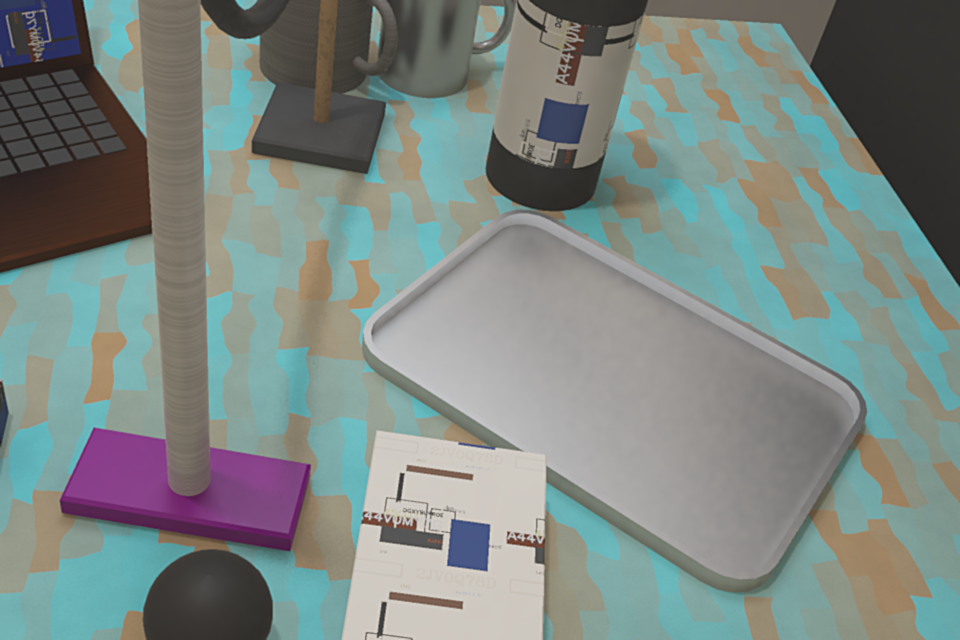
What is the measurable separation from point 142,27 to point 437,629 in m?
0.297

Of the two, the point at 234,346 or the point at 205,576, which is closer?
the point at 205,576

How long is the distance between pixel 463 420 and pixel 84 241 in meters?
0.277

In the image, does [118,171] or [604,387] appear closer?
[604,387]

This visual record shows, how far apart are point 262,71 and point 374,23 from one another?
0.447ft

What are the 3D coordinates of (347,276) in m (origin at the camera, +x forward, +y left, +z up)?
(0.752, 0.089, 0.029)

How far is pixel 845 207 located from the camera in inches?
35.56

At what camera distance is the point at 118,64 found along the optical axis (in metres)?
0.893

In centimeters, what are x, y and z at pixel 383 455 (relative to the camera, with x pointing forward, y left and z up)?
(59.5, 5.1, -7.2)

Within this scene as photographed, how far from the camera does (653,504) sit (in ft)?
2.119

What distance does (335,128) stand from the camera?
849 mm

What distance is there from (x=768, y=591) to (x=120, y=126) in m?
0.550

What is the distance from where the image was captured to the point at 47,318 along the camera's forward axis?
2.242ft

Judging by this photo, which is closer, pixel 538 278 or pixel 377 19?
pixel 538 278

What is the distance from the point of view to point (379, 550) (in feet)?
1.809

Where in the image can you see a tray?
(623,392)

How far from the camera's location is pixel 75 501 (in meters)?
0.576

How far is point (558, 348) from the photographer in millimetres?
728
